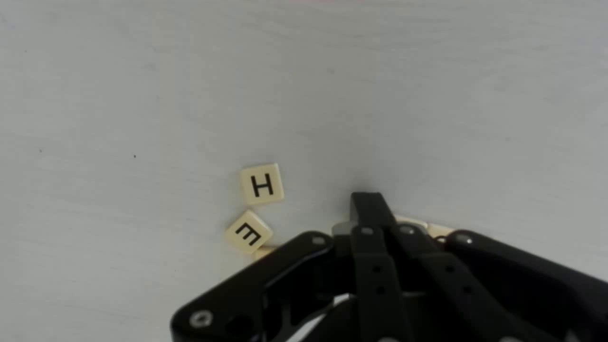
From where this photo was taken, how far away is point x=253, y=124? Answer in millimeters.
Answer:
About 163 mm.
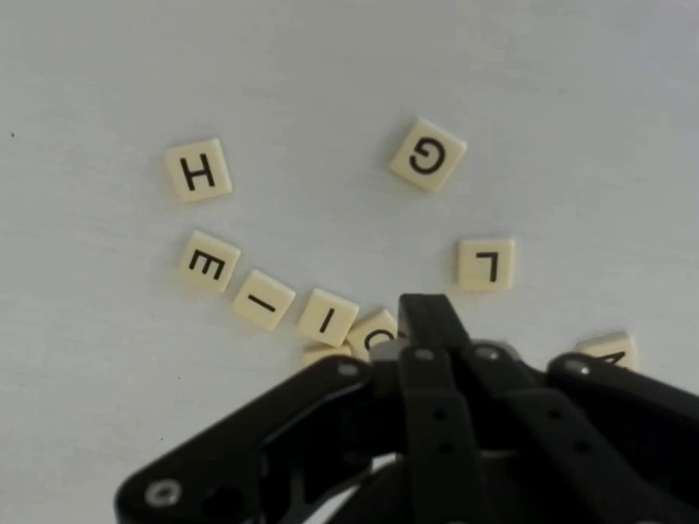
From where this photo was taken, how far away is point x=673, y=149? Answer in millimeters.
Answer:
About 181 mm.
